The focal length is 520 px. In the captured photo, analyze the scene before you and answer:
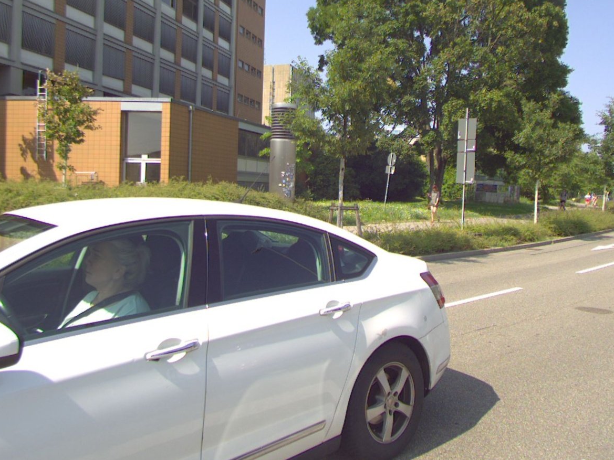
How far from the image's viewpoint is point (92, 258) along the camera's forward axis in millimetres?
3339

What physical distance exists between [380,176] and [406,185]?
299cm

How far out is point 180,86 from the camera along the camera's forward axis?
52029 millimetres

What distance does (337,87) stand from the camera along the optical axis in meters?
11.1

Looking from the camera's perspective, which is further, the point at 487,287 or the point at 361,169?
the point at 361,169

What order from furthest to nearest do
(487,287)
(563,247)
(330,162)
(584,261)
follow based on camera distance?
1. (330,162)
2. (563,247)
3. (584,261)
4. (487,287)

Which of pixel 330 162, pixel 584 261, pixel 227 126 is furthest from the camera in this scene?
pixel 330 162

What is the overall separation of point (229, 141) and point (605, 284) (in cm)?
2153

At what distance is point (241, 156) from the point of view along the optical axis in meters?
29.8

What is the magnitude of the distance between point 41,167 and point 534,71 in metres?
26.3

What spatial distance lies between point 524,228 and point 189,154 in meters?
14.8

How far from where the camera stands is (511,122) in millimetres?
28331

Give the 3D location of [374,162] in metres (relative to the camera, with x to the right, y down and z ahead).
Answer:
(5.46, -5.27, 42.34)

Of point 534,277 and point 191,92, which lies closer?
point 534,277

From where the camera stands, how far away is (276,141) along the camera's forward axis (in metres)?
18.3

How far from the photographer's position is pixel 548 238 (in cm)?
1814

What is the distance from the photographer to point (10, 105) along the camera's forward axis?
24566mm

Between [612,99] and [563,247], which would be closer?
[563,247]

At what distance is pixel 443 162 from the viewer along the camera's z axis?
110 feet

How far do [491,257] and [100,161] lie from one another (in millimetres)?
18071

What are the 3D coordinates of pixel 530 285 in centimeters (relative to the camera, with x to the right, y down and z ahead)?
(384, 90, 919)

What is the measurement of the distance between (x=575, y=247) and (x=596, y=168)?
14732mm

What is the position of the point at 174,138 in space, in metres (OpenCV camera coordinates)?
(-6.05, -4.00, 23.31)
